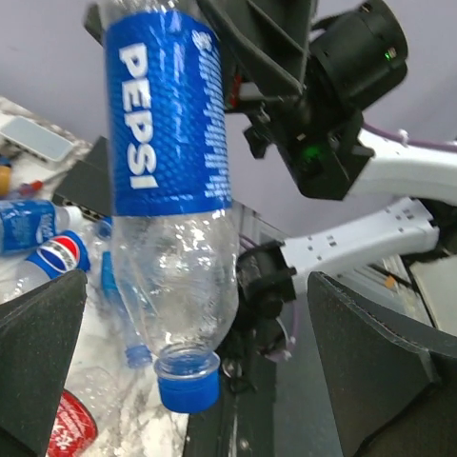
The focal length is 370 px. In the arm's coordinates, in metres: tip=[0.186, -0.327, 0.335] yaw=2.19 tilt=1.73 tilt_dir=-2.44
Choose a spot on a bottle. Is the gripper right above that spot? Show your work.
Bottle: pixel (174, 235)
Going straight down, the gripper lands at: (184, 295)
Offset right in the image ≈ -0.013 m
Offset up in the image ≈ 0.012 m
Image right, in the arm's axes = (cos(yaw), sin(yaw)) = (cos(2.19), sin(2.19)) = (-0.580, 0.814)
Image up, in the arm's axes = (-sin(yaw), cos(yaw)) = (-0.814, -0.580)
Move = offset right × image right + offset up × image up = -0.013 × (-0.580, 0.814) + 0.012 × (-0.814, -0.580) = (-0.002, -0.018) m
Target = tip + move = (0.186, -0.327) + (-0.002, -0.018) = (0.184, -0.345) m
Distance to move = √((-0.002)² + (-0.018)²) = 0.018 m
Lined up (within 0.02 m)? 0.018 < 0.02, so yes
